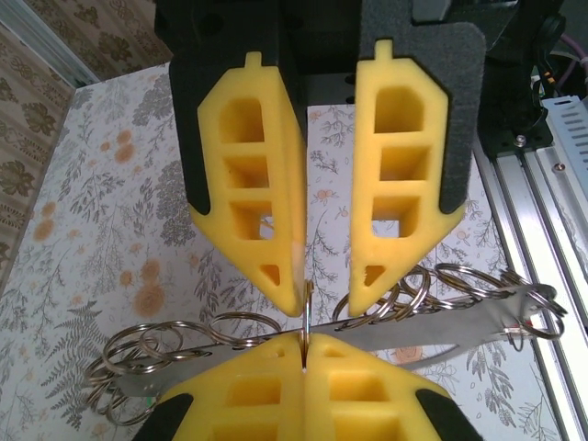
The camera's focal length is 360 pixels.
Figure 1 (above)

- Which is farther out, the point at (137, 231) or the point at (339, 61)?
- The point at (137, 231).
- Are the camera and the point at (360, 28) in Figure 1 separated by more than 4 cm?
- Yes.
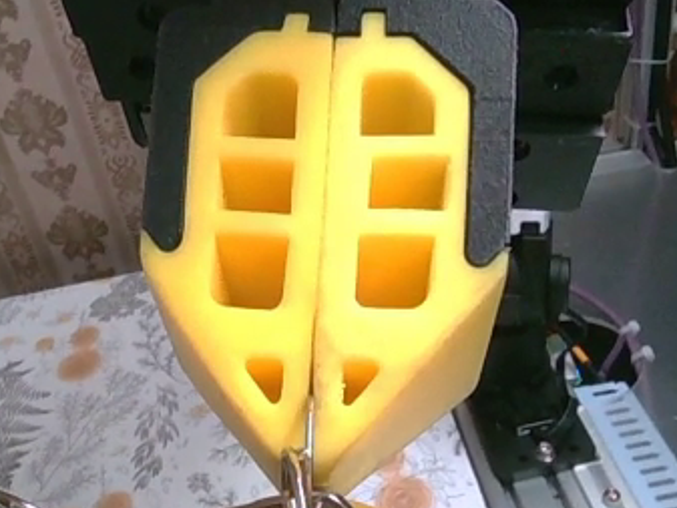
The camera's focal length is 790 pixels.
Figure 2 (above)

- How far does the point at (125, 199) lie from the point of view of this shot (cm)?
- 83.5 cm.
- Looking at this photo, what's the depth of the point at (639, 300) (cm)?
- 67.2 cm.
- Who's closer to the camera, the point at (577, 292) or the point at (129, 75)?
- The point at (129, 75).
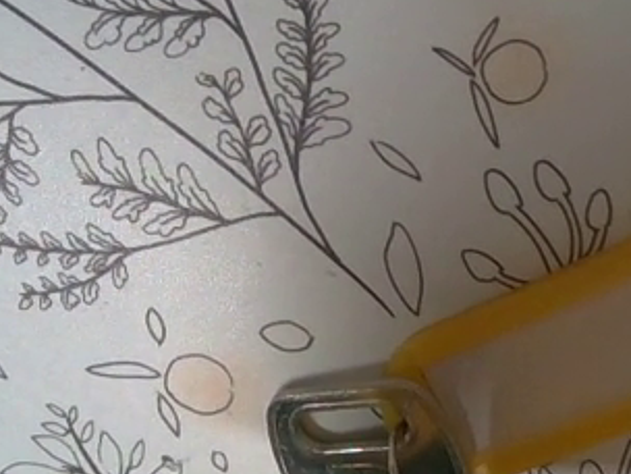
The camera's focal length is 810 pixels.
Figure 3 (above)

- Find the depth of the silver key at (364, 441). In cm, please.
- 10.2 cm.
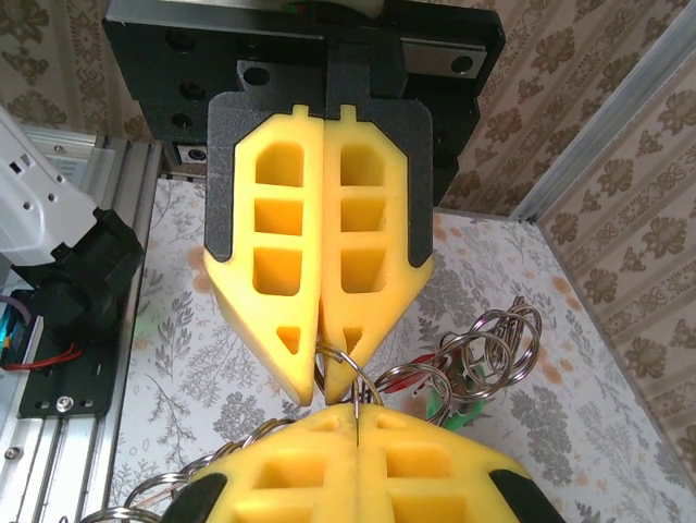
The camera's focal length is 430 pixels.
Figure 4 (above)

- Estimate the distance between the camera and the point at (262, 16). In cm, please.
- 10.9 cm.
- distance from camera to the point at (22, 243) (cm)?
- 30.9 cm.
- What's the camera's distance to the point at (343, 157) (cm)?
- 10.2 cm.
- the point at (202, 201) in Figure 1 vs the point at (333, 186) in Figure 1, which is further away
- The point at (333, 186) in Figure 1.
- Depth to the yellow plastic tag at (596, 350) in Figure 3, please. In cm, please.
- 9.2 cm.
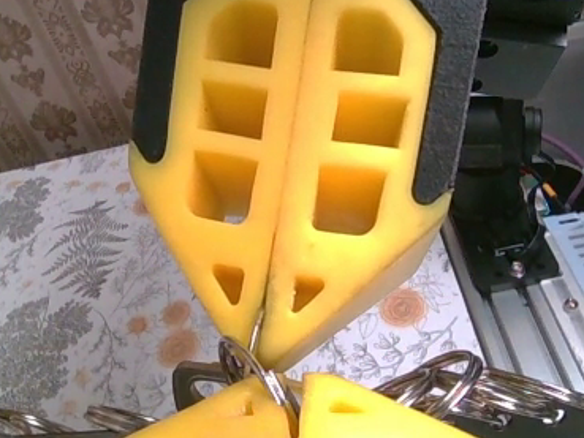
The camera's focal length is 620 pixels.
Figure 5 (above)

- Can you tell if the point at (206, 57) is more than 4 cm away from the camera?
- Yes.
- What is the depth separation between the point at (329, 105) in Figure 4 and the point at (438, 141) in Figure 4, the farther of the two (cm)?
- 3.9 cm.
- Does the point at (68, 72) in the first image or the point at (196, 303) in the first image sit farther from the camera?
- The point at (68, 72) in the first image.
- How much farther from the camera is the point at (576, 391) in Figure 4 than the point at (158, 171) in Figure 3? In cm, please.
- 51.9 cm.
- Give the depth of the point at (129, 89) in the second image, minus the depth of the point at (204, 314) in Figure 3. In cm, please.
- 5.3 cm.
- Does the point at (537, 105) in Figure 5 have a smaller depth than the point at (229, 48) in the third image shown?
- No.
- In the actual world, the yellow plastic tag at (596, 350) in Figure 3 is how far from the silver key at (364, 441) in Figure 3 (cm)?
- 3.1 cm.
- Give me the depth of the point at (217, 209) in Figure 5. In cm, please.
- 10.8 cm.
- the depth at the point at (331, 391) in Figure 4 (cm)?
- 9.6 cm.
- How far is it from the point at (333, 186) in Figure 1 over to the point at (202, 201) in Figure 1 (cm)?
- 38.8 cm.
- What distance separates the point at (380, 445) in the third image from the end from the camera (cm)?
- 10.1 cm.
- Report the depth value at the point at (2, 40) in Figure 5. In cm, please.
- 77.9 cm.
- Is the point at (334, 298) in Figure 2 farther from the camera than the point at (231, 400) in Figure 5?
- Yes.
